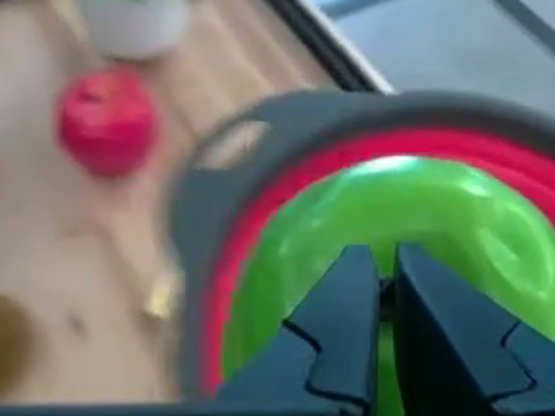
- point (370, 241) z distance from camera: 4.7 in.
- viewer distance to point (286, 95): 10.7 in.
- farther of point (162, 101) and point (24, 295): Point (162, 101).
